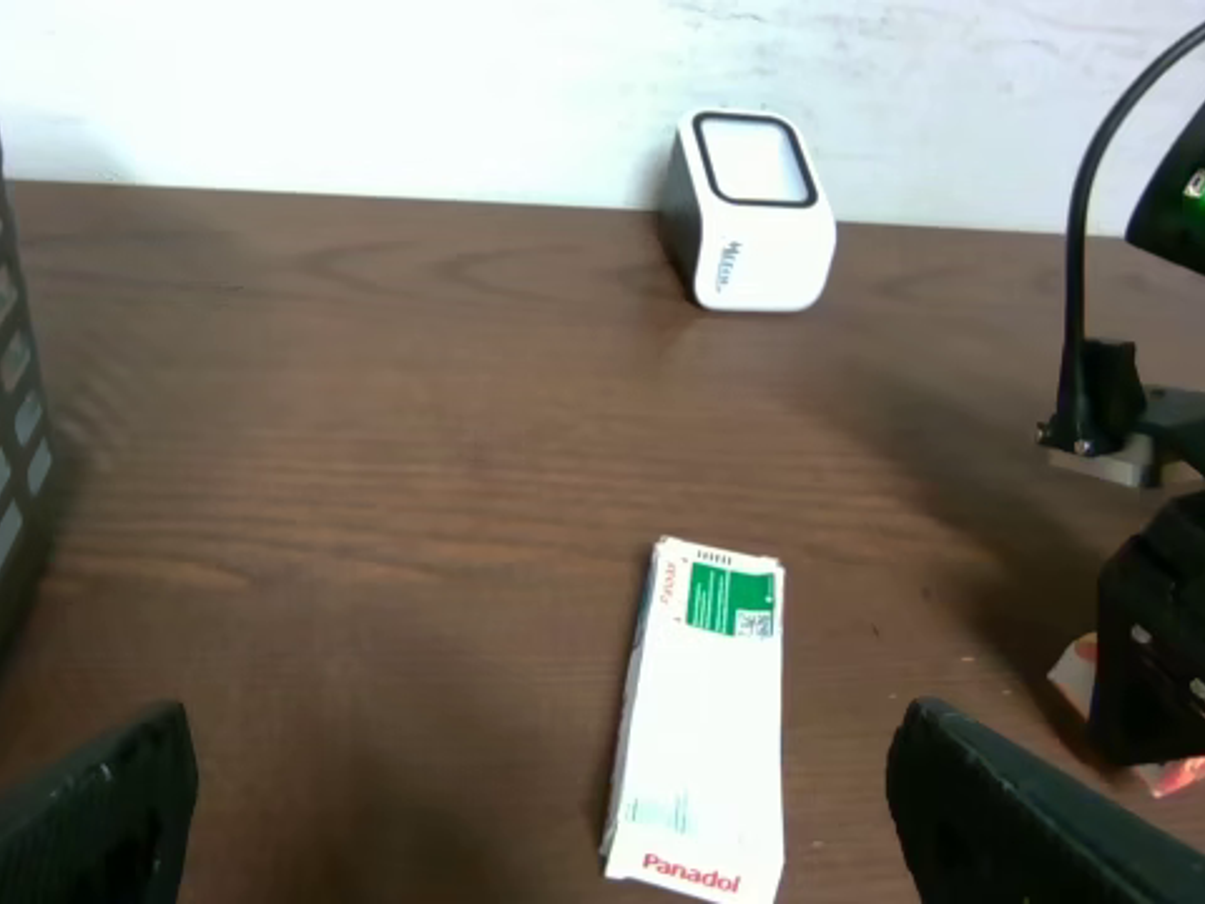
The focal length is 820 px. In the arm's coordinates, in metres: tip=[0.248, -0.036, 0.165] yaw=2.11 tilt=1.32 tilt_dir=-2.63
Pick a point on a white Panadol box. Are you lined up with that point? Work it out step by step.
White Panadol box: pixel (696, 799)
Going straight down, the gripper lands: below the picture
Error right in the picture ~ 0.070 m
Error up in the picture ~ 0.074 m
Picture right, in the arm's axes = (cos(yaw), sin(yaw)) = (cos(2.11), sin(2.11)) = (-0.513, 0.858)
Picture up, in the arm's axes = (-sin(yaw), cos(yaw)) = (-0.858, -0.513)
Move = error right * picture right + error up * picture up = 0.070 * (-0.513, 0.858) + 0.074 * (-0.858, -0.513) = (-0.099, 0.022) m
Goal = tip + move = (0.248, -0.036) + (-0.099, 0.022) = (0.149, -0.014) m
Distance to move = sqrt((-0.099)**2 + 0.022**2) = 0.101 m
Lined up (within 0.02 m)? 0.101 >= 0.02, so no
